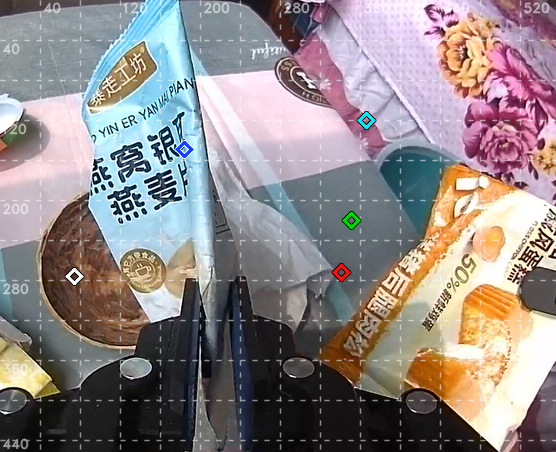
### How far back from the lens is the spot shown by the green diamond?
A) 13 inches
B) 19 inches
A

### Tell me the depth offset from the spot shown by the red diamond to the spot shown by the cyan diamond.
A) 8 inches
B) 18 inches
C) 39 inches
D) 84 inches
B

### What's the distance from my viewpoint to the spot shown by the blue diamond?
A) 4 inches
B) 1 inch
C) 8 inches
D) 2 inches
A

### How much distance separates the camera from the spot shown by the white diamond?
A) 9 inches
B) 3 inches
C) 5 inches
A

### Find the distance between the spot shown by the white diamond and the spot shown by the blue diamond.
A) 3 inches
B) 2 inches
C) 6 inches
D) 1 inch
C

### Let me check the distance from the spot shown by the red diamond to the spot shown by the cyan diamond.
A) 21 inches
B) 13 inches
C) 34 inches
A

